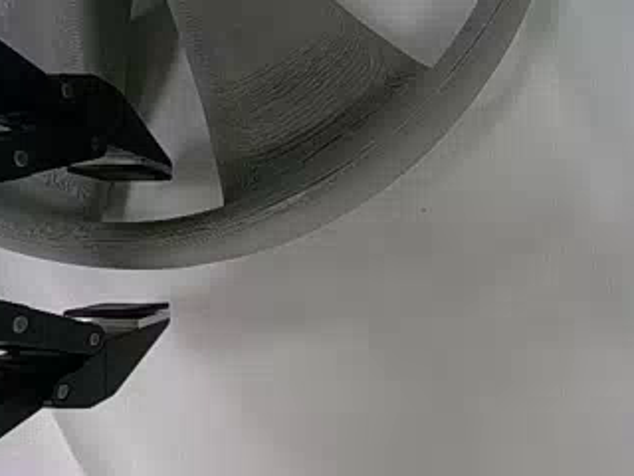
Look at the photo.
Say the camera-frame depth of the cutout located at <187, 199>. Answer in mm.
179 mm
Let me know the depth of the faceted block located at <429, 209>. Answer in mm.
no faceted block in this image
